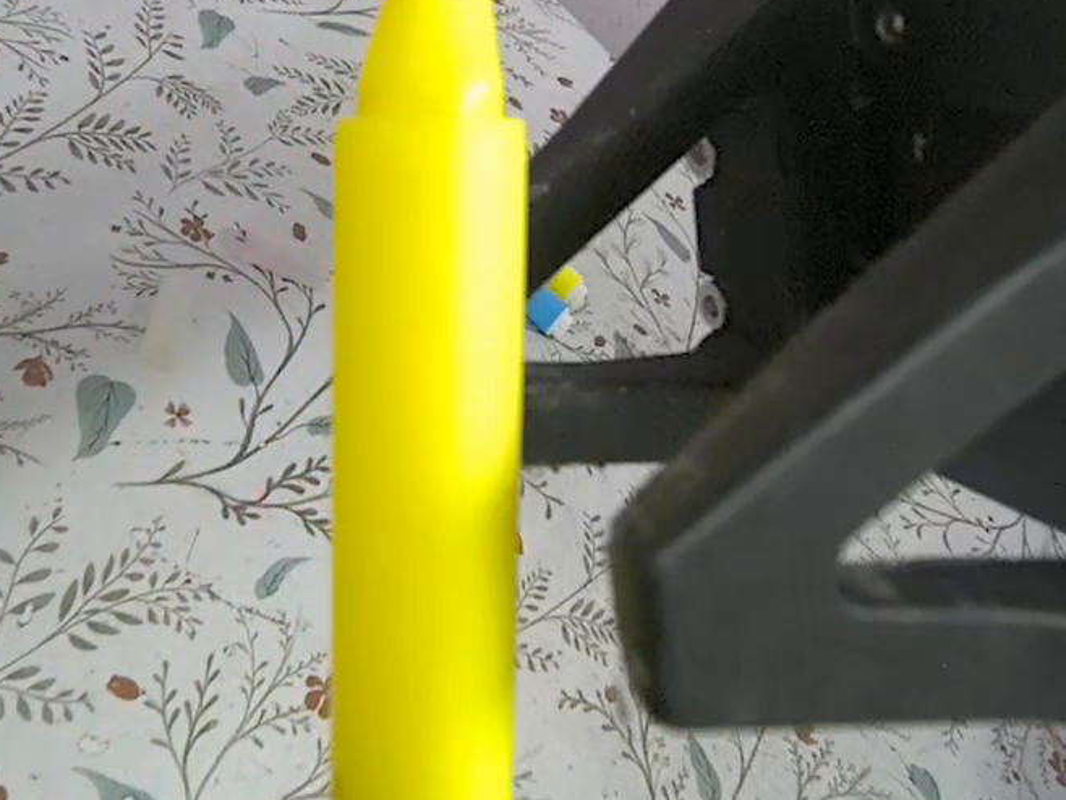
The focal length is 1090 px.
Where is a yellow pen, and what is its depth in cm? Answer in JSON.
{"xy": [431, 149], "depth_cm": 8.0}
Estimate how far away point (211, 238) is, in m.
0.445
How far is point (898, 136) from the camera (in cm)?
13.9
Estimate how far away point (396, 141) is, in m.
0.081
